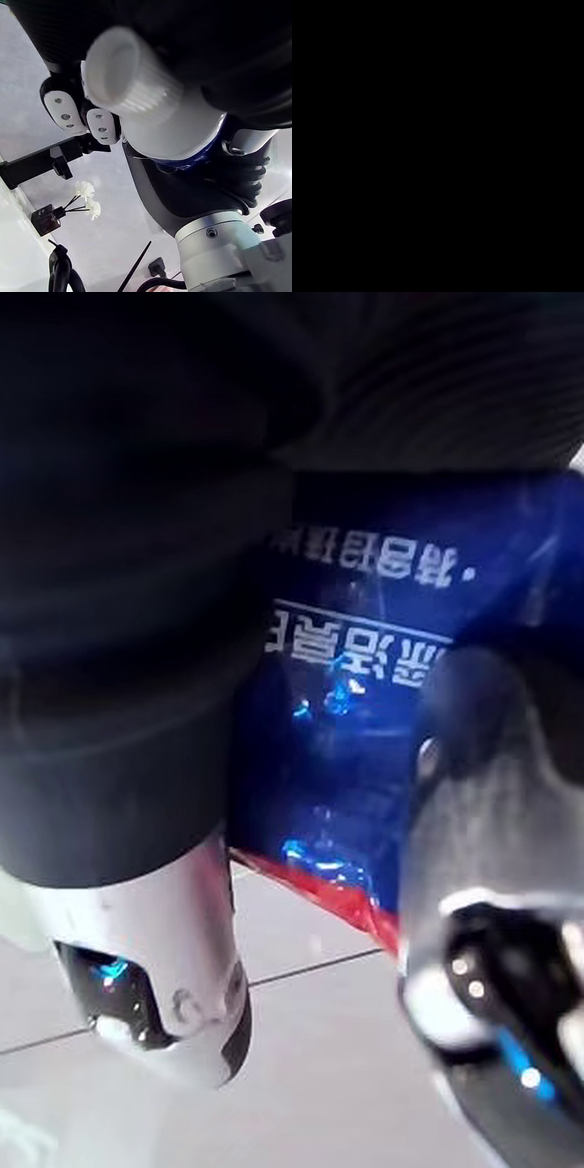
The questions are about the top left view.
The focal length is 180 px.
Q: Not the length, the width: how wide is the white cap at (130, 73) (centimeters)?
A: Probably around 3.6 cm.
